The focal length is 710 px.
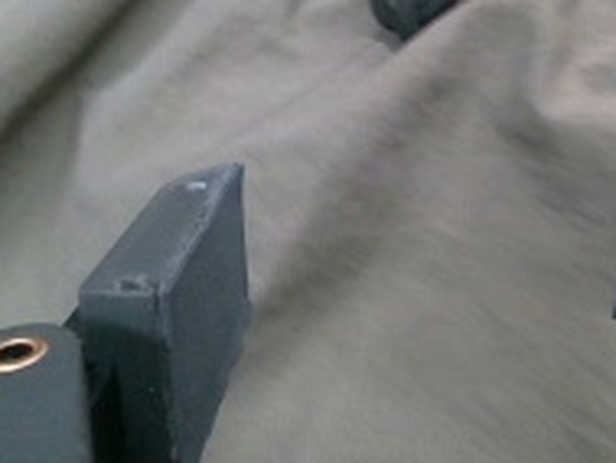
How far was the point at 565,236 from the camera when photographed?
15.7 cm

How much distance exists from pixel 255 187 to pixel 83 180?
5.1 centimetres

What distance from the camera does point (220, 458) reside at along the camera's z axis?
0.15 meters

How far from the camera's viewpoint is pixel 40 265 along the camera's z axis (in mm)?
189

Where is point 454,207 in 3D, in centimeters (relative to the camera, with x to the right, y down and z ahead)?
(3.5, -0.6, 16.6)

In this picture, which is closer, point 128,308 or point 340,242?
point 128,308

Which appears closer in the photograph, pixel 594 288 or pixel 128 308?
pixel 128 308

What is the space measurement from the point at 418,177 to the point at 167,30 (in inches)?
3.77

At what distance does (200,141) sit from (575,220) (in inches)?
3.87

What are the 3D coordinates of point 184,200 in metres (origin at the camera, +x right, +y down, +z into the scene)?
(-0.016, -0.004, 0.092)

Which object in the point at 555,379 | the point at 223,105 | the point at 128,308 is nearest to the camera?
the point at 128,308

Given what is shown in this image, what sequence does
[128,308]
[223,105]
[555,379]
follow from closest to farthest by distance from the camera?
[128,308], [555,379], [223,105]

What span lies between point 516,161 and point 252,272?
68mm

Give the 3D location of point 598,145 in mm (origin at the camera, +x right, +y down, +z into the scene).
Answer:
(68, -20, 158)

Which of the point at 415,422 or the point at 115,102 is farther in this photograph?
the point at 115,102

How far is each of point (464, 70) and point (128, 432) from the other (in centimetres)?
13.3

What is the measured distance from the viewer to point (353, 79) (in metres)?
0.19

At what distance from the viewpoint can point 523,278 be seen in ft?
0.51

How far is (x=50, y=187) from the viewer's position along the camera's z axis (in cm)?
20.0

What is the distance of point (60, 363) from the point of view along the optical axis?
0.07 meters

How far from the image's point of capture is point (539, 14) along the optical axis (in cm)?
17.7

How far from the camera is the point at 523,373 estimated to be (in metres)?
0.15

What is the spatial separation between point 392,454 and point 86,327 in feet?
0.30
